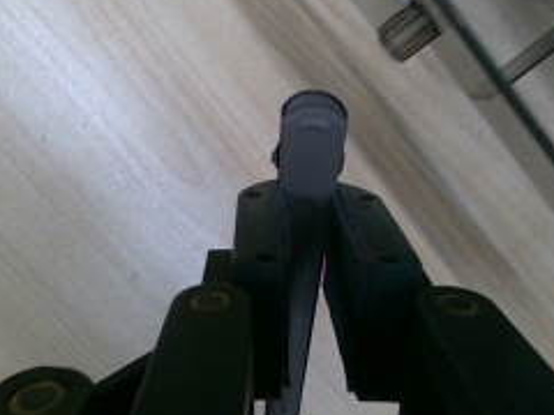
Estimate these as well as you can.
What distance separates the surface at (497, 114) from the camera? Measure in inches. Approximately 6.4 inches
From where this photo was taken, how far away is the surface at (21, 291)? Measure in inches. Approximately 6.9 inches
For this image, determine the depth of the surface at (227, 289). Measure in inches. Approximately 2.9 inches
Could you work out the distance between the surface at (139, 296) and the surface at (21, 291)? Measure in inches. Approximately 1.7 inches
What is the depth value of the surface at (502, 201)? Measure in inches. Approximately 6.6 inches
